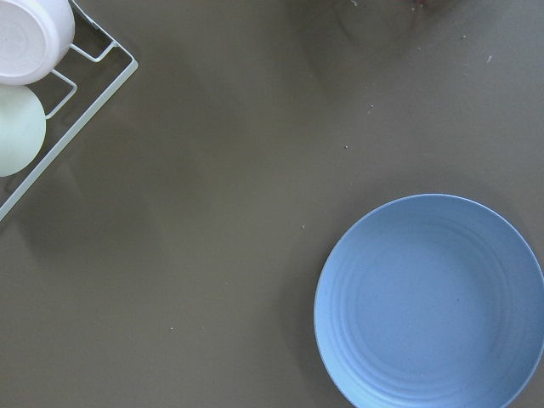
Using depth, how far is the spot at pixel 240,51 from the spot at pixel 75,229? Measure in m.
About 0.236m.
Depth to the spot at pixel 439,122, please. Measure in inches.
About 15.7in.
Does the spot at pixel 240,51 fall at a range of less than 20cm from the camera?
No.
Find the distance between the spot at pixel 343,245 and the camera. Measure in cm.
About 37.8cm.
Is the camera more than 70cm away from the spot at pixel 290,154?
No.
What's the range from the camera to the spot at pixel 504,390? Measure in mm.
About 378mm.
